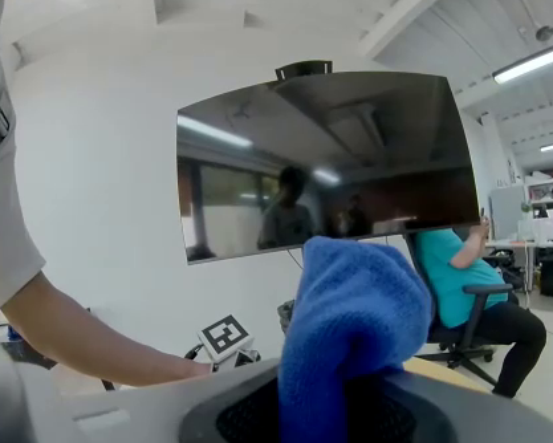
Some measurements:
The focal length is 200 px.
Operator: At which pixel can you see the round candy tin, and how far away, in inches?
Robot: I'd need a view that shows the round candy tin, and this one doesn't.
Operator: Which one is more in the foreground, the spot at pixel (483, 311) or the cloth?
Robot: The cloth.
